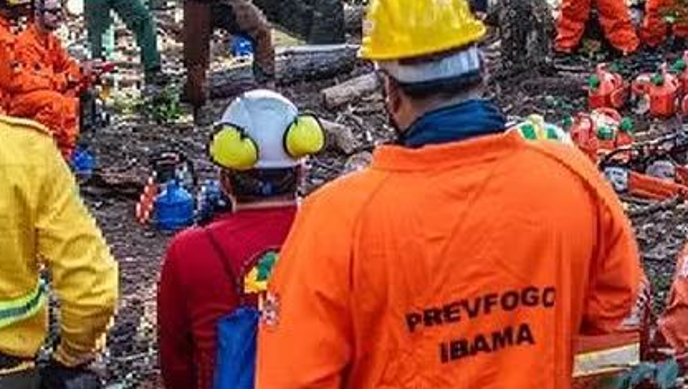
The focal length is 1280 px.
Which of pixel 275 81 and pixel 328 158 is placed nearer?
pixel 328 158

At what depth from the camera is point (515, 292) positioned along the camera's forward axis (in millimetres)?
2659

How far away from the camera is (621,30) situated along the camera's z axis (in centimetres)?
1127

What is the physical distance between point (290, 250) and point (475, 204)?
409 mm

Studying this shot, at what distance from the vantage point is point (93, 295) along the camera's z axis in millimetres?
3191

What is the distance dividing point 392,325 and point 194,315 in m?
0.99

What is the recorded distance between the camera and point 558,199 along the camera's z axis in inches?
106

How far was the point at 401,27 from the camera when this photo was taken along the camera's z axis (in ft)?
8.87

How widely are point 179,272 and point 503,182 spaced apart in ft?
3.82

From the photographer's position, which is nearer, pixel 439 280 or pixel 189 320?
pixel 439 280

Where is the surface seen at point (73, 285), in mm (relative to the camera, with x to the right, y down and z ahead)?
(-669, 224, 3176)

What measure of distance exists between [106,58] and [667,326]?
30.1 ft

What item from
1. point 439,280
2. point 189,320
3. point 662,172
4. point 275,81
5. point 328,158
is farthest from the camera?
point 275,81

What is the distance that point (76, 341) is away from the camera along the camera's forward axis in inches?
129

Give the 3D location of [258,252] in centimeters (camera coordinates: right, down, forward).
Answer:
(-23, 15, 343)

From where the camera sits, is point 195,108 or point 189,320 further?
point 195,108

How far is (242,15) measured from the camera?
35.9 feet

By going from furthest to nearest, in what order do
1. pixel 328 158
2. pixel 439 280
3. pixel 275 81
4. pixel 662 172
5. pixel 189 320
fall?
pixel 275 81 > pixel 328 158 > pixel 662 172 > pixel 189 320 > pixel 439 280

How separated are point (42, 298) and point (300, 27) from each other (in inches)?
399

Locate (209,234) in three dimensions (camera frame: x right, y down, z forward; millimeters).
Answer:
(-363, 106, 3454)

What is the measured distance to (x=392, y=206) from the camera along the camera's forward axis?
2614mm

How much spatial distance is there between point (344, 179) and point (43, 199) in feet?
2.83

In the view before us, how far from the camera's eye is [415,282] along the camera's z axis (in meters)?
2.63
